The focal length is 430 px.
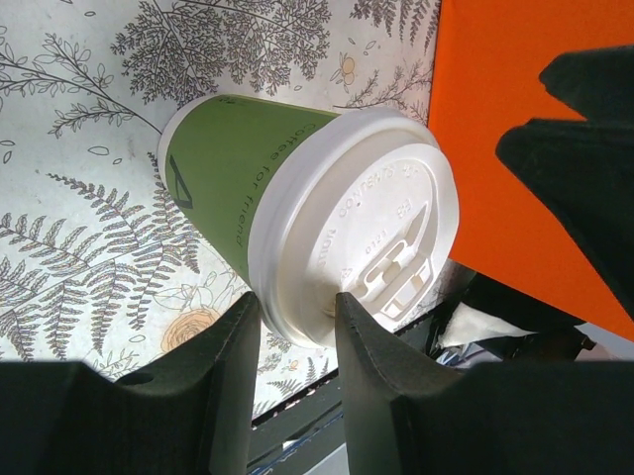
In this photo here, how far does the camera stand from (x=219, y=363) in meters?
0.08

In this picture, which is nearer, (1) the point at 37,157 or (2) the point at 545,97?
(1) the point at 37,157

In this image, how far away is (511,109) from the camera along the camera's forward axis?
298mm

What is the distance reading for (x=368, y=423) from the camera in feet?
0.25

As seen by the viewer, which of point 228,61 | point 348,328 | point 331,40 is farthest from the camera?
point 331,40

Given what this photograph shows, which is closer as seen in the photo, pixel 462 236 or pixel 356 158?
pixel 356 158

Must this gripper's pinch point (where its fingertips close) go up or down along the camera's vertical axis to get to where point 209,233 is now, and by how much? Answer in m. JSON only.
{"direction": "up", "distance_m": 0.022}

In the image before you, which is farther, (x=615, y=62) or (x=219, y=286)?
(x=219, y=286)

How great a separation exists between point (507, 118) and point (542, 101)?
2.6 centimetres

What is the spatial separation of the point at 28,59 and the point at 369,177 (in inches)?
5.30

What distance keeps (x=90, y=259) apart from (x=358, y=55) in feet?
0.63

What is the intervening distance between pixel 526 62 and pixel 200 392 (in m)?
0.30

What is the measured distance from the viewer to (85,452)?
0.119 ft

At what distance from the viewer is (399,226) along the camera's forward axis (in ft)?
0.49

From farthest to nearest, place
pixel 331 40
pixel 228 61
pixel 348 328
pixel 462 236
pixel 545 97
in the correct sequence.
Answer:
pixel 462 236
pixel 545 97
pixel 331 40
pixel 228 61
pixel 348 328

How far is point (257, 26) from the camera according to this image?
212 mm

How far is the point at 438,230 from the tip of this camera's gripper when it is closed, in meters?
0.06

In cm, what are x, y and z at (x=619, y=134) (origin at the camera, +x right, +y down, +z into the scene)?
(8.1, -2.8, 11.5)

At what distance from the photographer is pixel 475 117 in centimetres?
31.9

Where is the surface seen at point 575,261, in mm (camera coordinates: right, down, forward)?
(188, 18, 313)

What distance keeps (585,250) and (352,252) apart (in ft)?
0.24

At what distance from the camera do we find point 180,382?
6.8cm

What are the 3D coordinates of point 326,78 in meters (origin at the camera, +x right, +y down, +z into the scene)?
(0.006, -0.095, 0.255)

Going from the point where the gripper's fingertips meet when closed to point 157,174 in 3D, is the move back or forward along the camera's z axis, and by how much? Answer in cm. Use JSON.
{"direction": "forward", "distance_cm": 5.7}

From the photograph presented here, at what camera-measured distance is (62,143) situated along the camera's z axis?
0.567 ft

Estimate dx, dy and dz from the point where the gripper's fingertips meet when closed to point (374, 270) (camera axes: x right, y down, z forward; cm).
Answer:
(2.7, -0.8, 0.4)

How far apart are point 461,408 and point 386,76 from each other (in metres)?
0.28
